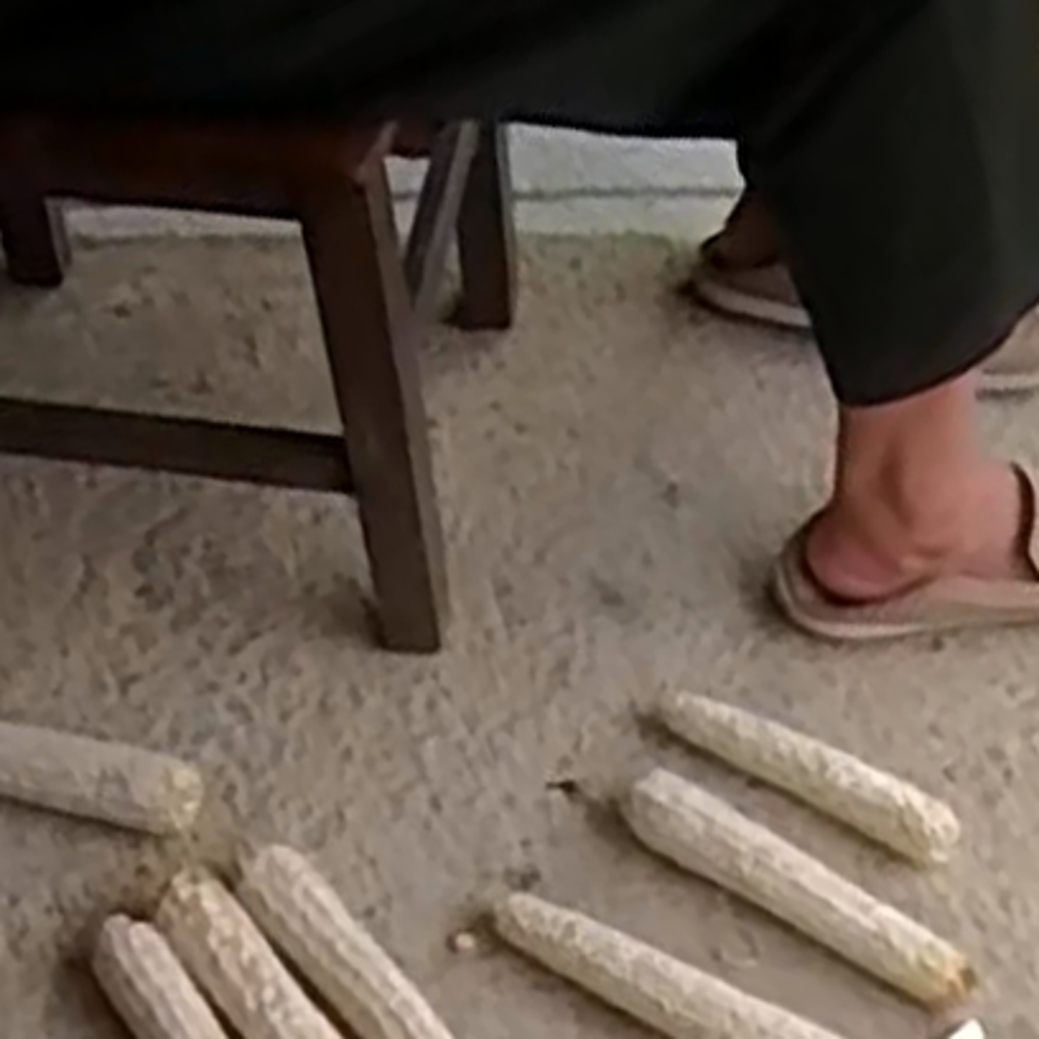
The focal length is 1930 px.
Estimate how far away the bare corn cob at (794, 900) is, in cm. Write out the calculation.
Endpoints: (621, 788), (970, 987)
True span ≈ 18.9 cm
Span in pixels = √((970 − 621)² + (987 − 788)²) = 402 px
Distance from the camera = focal length × true span / span in pixels = 1930 × 18.9 / 402 = 90.7 cm
